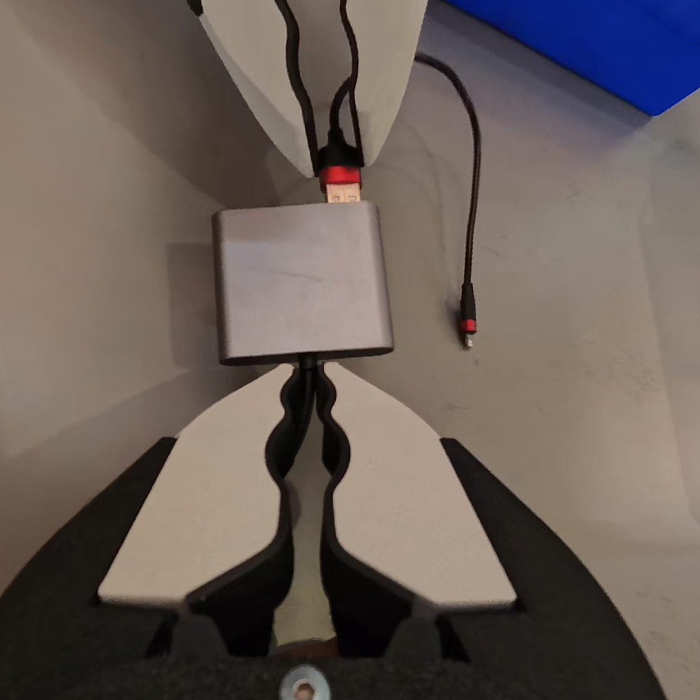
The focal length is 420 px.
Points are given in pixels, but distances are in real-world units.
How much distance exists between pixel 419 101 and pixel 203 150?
152mm

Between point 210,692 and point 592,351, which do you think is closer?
point 210,692

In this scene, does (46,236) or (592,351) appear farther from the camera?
(592,351)

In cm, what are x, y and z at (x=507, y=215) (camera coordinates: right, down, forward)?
(9.5, -8.1, 29.1)

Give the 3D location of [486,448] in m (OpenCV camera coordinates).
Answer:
(0.067, 0.052, 0.216)

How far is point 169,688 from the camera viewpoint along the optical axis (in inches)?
1.68

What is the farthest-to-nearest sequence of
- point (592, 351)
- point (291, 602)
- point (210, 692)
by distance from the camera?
point (592, 351) > point (291, 602) > point (210, 692)

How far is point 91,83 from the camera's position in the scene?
0.630 ft

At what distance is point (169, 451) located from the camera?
0.279 ft

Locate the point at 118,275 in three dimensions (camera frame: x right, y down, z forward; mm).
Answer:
(-94, -28, 165)

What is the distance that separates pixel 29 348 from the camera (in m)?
0.141

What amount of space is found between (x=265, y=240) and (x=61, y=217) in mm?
89

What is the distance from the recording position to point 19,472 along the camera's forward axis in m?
0.126

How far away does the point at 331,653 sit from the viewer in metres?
0.147

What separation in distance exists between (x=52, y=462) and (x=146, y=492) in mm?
85

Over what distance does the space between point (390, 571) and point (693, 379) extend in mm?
340

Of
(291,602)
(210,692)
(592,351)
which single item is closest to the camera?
(210,692)

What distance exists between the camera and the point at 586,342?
281 mm

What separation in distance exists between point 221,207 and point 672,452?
0.989 feet

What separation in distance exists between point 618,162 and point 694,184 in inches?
3.89

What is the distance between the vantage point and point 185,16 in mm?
230

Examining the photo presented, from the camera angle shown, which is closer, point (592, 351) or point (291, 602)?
point (291, 602)

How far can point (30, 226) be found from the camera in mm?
157
